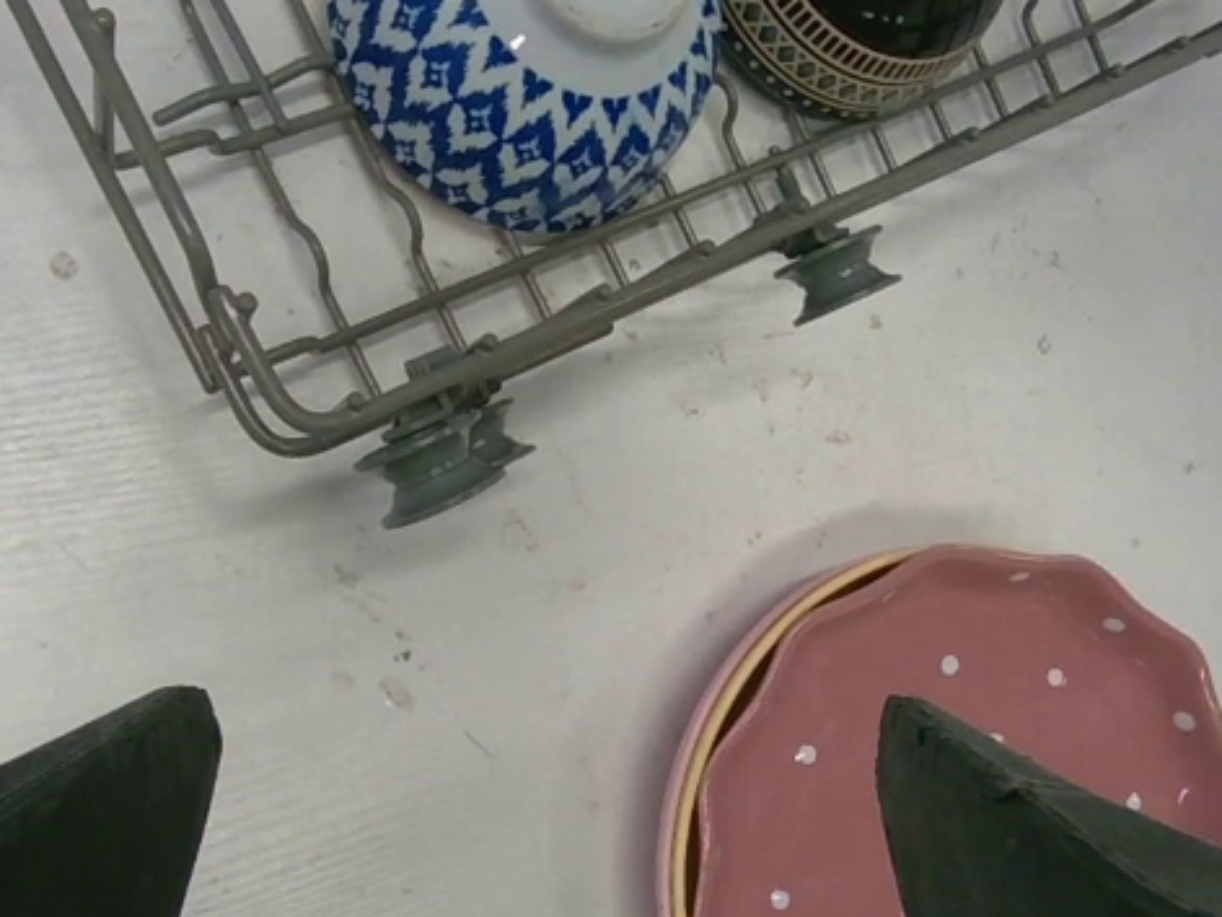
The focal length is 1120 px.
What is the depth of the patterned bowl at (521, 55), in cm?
30.6
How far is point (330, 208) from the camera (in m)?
0.32
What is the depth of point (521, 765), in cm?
34.0
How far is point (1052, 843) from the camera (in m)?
0.09
